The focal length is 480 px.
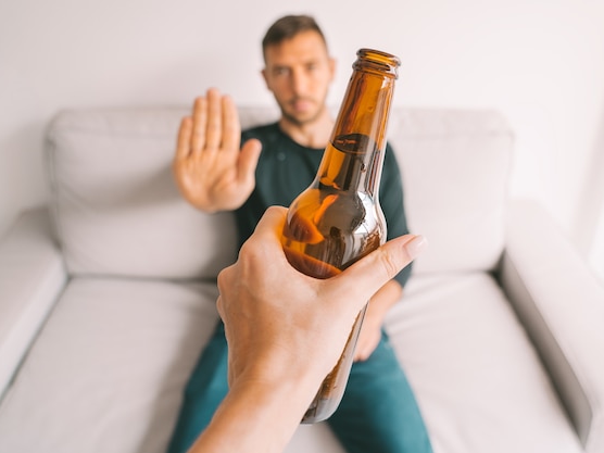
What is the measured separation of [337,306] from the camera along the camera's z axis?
453 mm

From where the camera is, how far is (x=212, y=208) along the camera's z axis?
1.13m

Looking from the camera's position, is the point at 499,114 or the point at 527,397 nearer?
the point at 527,397

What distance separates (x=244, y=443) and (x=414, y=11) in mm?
1199

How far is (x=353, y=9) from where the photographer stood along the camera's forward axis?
50.5 inches

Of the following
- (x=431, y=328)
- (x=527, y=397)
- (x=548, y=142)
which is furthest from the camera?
(x=548, y=142)

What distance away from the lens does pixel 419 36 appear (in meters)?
1.32

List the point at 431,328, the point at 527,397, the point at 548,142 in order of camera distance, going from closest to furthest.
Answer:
1. the point at 527,397
2. the point at 431,328
3. the point at 548,142

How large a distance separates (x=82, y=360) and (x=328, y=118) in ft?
2.67

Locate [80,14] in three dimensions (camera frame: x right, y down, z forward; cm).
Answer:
(-58, -56, 128)

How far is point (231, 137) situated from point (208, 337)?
0.49 m

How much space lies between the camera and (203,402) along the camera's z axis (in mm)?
959

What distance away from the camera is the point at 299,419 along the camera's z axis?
18.8 inches

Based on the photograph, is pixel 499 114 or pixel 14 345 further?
pixel 499 114

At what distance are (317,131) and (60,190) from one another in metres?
0.69

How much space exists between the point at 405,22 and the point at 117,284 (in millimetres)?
1063

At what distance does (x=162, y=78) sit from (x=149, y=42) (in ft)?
0.33

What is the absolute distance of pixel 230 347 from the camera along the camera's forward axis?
498 millimetres

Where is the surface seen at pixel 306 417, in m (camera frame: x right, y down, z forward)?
(0.01, 0.22, 0.54)

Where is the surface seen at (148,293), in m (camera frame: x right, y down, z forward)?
(-0.41, 0.18, 1.29)

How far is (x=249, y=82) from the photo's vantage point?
4.54 feet

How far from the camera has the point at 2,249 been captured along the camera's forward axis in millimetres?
1298
